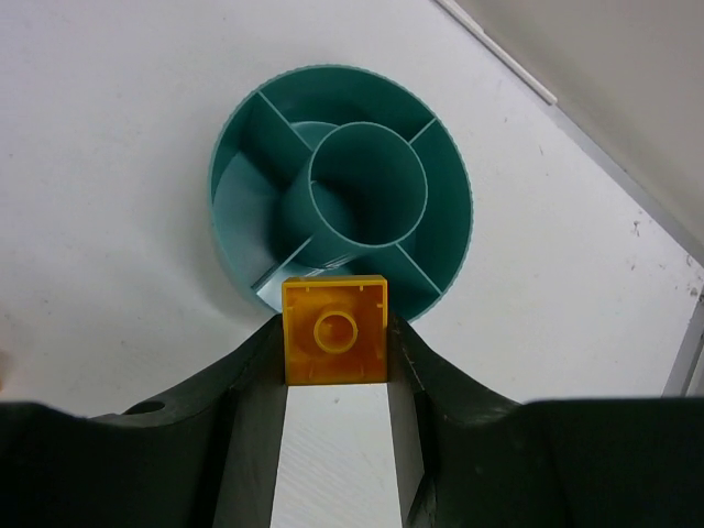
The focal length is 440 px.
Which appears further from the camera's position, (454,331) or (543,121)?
(543,121)

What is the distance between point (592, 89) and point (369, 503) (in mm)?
410

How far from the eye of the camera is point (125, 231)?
28.0 centimetres

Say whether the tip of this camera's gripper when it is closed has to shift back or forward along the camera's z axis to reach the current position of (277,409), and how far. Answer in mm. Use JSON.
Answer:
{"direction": "back", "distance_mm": 34}

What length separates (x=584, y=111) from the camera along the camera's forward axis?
0.429m

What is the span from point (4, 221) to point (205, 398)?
26.3 centimetres

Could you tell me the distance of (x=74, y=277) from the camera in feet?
0.879

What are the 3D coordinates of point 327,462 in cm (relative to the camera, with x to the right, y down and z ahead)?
(-1.9, 13.8, 30.7)

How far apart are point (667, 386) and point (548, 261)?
18.6cm

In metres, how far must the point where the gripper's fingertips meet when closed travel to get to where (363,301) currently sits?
0.017

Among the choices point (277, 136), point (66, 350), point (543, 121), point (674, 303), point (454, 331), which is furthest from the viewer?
point (674, 303)

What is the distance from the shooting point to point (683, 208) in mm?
459

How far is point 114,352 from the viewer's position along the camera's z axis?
0.271 metres

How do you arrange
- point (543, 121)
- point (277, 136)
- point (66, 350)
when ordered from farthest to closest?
point (543, 121) > point (66, 350) > point (277, 136)

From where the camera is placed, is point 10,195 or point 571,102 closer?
point 10,195

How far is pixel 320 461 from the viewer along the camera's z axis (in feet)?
1.003

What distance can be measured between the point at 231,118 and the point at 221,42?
0.139 metres

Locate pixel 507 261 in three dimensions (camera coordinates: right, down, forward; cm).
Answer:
(13.3, -0.5, 37.6)

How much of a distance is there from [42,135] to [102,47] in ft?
0.236

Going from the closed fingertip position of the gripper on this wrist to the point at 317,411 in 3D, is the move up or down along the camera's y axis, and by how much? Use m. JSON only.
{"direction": "down", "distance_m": 0.084}

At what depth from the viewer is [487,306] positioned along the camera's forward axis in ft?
1.194

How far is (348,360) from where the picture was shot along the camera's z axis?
0.449ft

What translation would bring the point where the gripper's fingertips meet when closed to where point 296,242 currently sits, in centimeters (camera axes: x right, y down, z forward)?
(-2.8, -3.3, 10.1)

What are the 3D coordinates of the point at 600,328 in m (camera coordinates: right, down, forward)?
(0.229, 0.057, 0.402)

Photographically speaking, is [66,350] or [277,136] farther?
[66,350]

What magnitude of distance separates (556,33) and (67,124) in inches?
15.48

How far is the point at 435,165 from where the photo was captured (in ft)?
0.881
